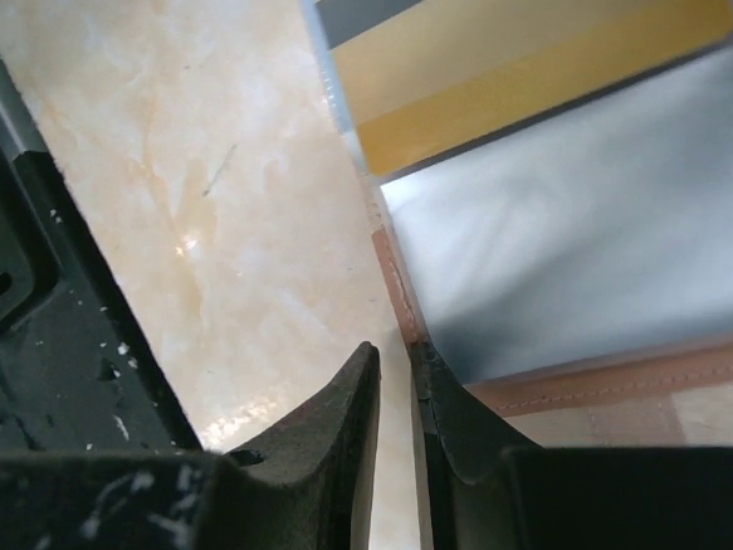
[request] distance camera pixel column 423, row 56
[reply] 5.1 inches
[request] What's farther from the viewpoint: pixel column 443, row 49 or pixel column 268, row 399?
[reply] pixel column 268, row 399
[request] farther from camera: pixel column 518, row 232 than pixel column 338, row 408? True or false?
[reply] true
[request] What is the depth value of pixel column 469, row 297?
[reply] 5.6 inches
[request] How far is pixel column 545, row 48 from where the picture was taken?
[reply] 4.6 inches
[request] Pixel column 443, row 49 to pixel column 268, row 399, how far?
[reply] 4.6 inches
